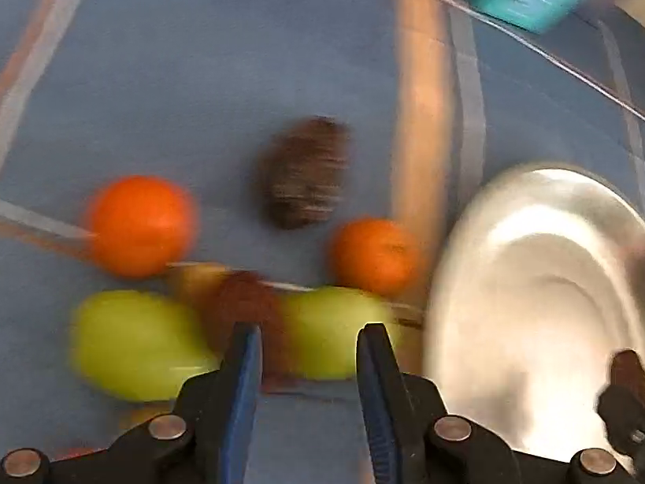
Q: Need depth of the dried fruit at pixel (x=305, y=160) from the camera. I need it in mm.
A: I'd say 206 mm.
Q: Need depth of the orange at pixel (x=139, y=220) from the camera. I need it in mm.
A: I'd say 170 mm.
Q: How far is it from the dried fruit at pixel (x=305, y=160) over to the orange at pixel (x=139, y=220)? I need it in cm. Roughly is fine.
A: Close to 7 cm.
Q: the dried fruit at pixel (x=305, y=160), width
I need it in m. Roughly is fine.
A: Best guess: 0.04 m.
